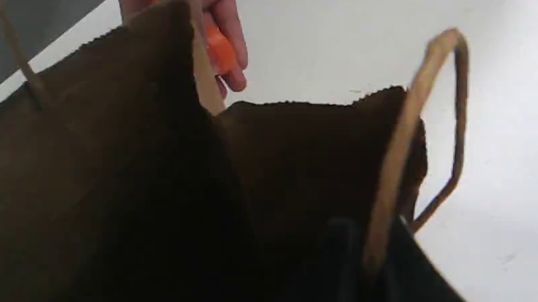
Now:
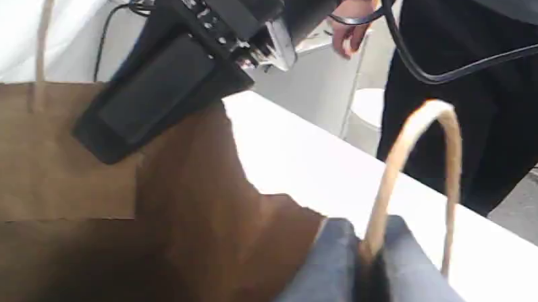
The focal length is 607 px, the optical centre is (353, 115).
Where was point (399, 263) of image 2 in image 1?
on the gripper
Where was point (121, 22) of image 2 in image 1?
out of view
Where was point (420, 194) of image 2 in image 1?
out of view
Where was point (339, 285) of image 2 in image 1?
on the gripper
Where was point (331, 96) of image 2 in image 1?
out of view
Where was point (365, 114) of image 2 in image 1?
out of view
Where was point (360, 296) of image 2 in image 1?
on the gripper
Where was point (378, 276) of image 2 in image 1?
on the gripper
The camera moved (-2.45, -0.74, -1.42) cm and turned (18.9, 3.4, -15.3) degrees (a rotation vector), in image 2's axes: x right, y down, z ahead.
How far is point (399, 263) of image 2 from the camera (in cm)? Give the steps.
Same point in image 1: it moves with the camera, so can't triangulate
Depth ≈ 9.6 cm
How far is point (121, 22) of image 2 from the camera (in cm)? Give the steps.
Same point in image 1: out of view, so can't triangulate
Depth ≈ 153.1 cm
